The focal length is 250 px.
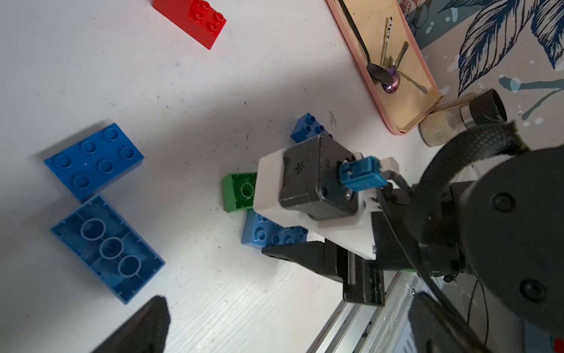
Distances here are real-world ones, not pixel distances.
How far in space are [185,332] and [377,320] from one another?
0.24 meters

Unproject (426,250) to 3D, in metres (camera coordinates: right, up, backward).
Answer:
(0.093, -0.044, -0.162)

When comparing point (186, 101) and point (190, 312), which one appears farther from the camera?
point (186, 101)

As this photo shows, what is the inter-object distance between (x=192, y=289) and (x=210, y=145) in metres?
0.12

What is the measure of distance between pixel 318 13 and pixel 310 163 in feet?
1.27

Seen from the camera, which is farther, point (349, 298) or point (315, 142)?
point (349, 298)

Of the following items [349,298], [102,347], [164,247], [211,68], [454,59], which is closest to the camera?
[102,347]

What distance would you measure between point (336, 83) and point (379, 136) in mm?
114

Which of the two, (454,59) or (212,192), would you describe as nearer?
(212,192)

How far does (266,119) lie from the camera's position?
0.967ft

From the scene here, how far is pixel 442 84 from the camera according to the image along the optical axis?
61.1cm

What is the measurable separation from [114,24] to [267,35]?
0.18 m

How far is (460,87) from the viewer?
589mm

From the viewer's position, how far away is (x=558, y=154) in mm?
84

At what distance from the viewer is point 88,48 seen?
206 mm

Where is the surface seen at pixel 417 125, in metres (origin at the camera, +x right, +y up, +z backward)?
(0.285, 0.101, -0.516)

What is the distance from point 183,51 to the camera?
0.25 m

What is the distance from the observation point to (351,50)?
0.43m

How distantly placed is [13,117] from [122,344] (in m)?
0.19

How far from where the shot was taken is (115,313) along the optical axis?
0.18 metres

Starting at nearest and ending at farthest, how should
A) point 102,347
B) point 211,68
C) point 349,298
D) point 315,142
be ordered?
point 102,347 → point 315,142 → point 349,298 → point 211,68

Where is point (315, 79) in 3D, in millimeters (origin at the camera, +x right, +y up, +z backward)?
(49, 134, -361)

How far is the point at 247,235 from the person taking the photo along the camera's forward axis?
0.24 meters
